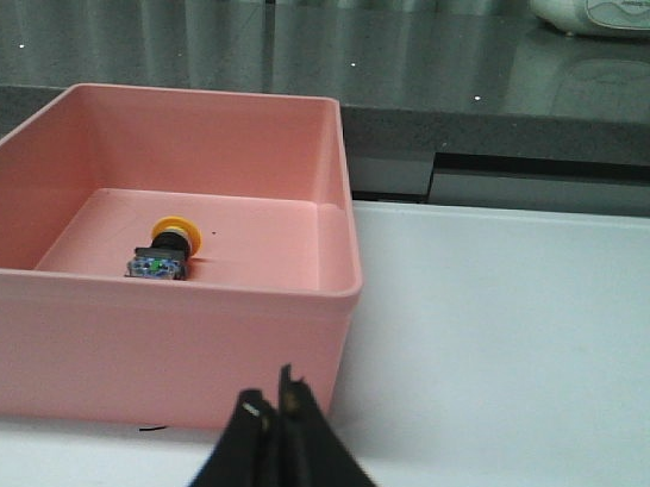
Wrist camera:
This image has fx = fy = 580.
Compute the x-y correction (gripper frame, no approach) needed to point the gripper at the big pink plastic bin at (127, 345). Left 7.1 centimetres; down 6.3 centimetres
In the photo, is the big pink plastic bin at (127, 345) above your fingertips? Yes
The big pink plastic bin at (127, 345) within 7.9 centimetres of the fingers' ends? No
